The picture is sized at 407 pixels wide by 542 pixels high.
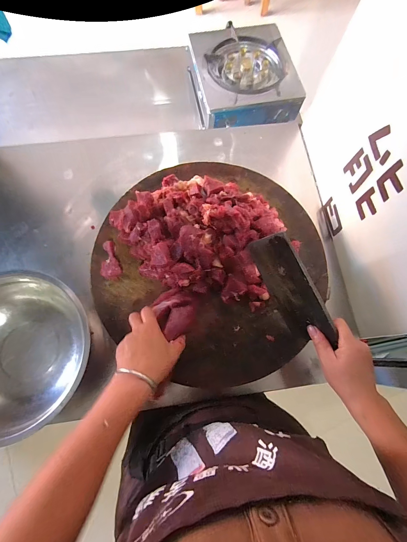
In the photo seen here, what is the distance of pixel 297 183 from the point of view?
751mm

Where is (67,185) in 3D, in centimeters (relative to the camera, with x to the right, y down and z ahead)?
(-30.9, -19.5, 58.8)

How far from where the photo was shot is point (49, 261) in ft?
1.723

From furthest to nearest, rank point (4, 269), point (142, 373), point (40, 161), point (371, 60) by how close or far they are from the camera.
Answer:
1. point (40, 161)
2. point (4, 269)
3. point (371, 60)
4. point (142, 373)

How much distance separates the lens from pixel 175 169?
0.547 metres

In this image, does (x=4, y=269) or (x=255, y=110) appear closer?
(x=4, y=269)

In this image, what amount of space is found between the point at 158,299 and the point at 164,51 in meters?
0.937

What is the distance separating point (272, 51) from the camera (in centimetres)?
77.4

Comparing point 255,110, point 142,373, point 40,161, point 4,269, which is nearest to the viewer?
point 142,373

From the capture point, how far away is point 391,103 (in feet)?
1.252

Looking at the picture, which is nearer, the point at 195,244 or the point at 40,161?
the point at 195,244

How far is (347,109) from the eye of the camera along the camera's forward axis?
0.472 m

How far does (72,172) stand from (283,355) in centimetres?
59.7

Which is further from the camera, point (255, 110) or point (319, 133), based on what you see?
point (255, 110)

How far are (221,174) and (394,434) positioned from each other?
0.506 metres

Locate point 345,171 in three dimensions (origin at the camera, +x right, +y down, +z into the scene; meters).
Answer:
(0.276, -0.193, 0.501)

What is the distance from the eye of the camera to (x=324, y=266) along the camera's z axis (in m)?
0.491

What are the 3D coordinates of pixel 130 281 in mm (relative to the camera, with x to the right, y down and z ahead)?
(-135, 19, 479)

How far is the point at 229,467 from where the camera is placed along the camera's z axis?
0.732 ft

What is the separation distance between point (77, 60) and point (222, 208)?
92.8 centimetres

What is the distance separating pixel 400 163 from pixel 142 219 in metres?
0.417

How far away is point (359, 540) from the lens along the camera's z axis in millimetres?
146

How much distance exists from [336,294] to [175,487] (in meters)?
0.469
